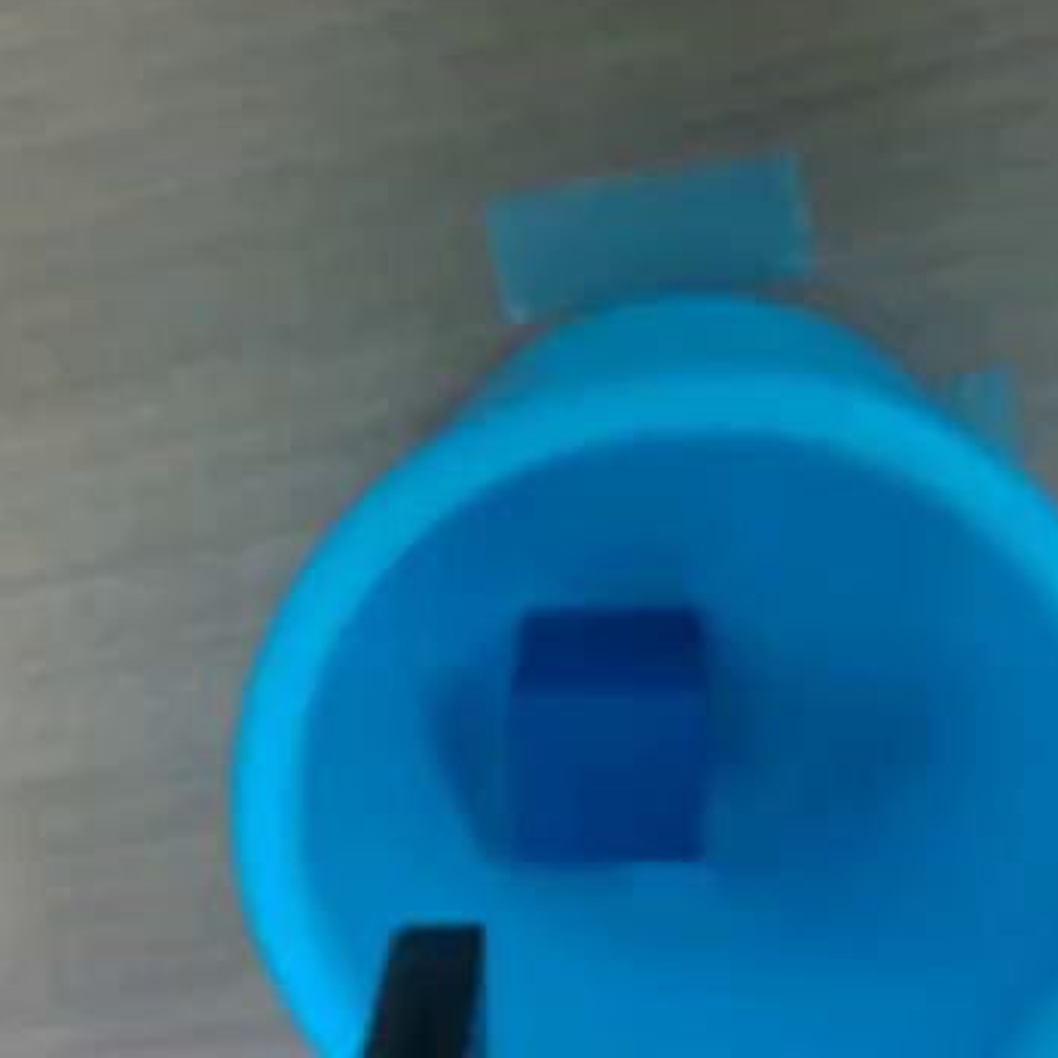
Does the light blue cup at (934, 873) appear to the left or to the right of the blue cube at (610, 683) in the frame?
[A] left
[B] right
[B]
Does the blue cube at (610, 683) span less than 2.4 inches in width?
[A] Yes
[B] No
[A]
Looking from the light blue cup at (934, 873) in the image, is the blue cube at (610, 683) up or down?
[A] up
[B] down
[A]
